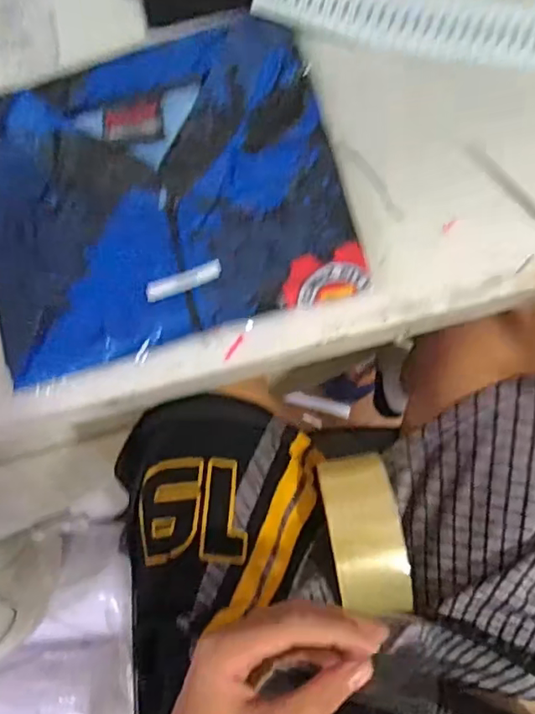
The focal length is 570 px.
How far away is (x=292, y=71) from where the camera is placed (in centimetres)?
38.3

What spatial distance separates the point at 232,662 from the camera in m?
0.27

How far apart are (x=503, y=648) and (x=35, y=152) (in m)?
0.45

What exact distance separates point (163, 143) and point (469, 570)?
1.169ft

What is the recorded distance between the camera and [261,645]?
0.27m

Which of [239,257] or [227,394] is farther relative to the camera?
[227,394]

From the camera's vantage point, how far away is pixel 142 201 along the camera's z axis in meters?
0.37

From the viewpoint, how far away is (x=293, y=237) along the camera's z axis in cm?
36.2

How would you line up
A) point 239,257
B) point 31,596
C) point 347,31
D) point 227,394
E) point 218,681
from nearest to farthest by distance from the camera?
point 218,681
point 239,257
point 347,31
point 227,394
point 31,596

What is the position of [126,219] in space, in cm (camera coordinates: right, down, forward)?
(-9.0, -8.6, 37.3)

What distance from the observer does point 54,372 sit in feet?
1.18

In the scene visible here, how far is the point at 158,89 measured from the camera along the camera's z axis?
38.7 cm

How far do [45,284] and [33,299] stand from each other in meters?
0.01

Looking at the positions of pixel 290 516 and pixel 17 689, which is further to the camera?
pixel 17 689

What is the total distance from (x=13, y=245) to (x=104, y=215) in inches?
2.43

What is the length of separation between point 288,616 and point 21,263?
0.27 m

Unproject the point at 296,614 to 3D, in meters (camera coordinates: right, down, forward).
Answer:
(0.015, 0.132, 0.280)

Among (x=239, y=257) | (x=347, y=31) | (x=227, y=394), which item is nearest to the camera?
(x=239, y=257)

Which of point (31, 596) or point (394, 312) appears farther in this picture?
point (31, 596)

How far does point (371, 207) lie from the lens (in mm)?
373

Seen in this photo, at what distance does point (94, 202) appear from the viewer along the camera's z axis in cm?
37.8

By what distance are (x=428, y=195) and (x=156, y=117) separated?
18.2cm

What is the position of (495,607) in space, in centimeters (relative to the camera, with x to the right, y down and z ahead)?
(15.6, 17.2, 37.3)
